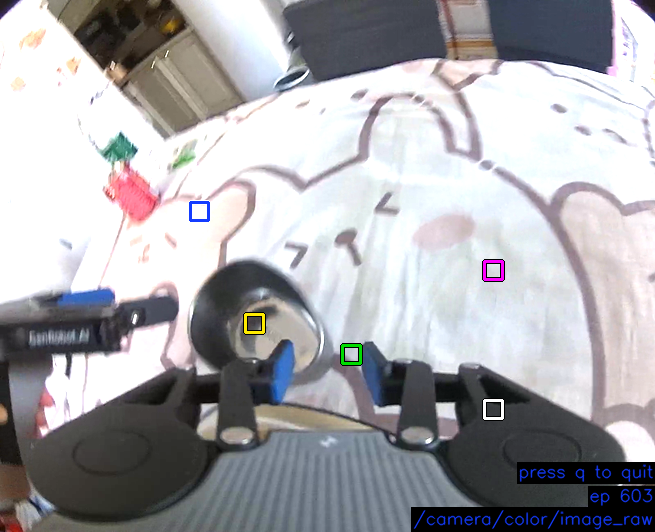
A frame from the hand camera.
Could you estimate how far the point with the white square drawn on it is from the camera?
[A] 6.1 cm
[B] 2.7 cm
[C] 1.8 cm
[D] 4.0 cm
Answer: [A] 6.1 cm
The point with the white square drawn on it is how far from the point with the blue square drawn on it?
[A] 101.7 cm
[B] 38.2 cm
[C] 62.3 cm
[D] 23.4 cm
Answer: [B] 38.2 cm
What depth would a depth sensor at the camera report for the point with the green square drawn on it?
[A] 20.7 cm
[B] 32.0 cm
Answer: [A] 20.7 cm
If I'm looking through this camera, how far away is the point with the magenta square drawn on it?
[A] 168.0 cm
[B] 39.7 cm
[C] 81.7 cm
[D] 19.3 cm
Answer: [D] 19.3 cm
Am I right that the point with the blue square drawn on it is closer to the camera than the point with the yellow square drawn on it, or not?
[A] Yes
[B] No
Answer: [B] No
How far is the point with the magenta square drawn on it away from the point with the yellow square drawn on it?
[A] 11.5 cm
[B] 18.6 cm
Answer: [B] 18.6 cm
